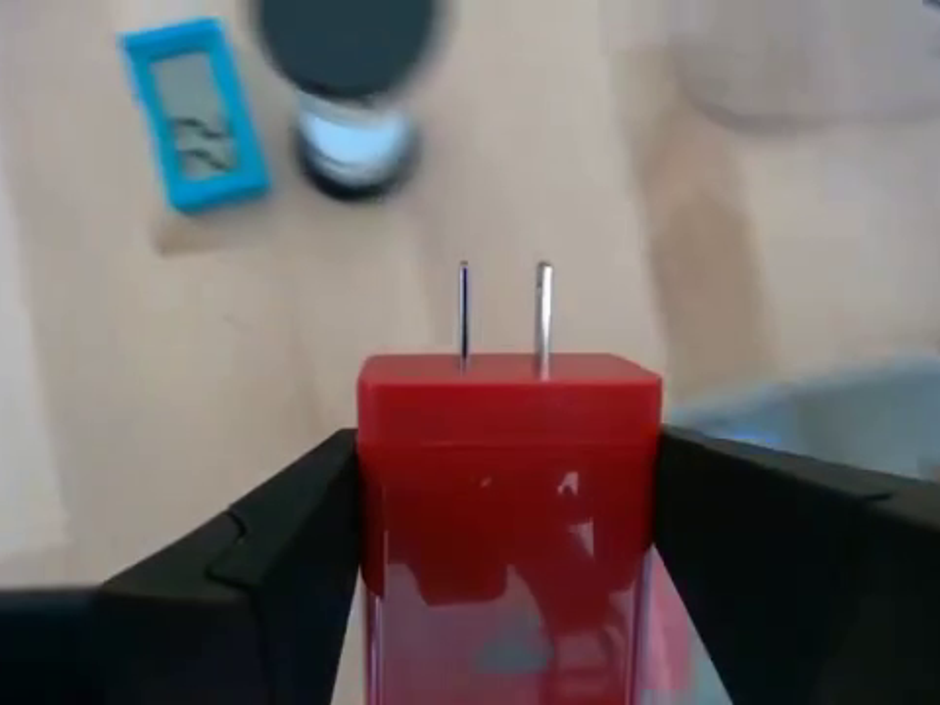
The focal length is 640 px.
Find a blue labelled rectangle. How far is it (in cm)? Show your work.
Position in the image: (198, 136)
Opposite edges: (151, 128), (245, 100)
Apparent size = √((245 - 151)² + (128 - 100)²) = 98 px
Physical size ≈ 3.4 cm
Depth = focal length × physical size / apparent size = 640 × 3.4 / 98 = 22.2 cm
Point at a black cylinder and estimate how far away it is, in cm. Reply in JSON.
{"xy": [345, 73], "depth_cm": 14.7}
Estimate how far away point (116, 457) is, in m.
0.231
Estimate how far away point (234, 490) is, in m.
0.236
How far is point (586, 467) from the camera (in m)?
0.093
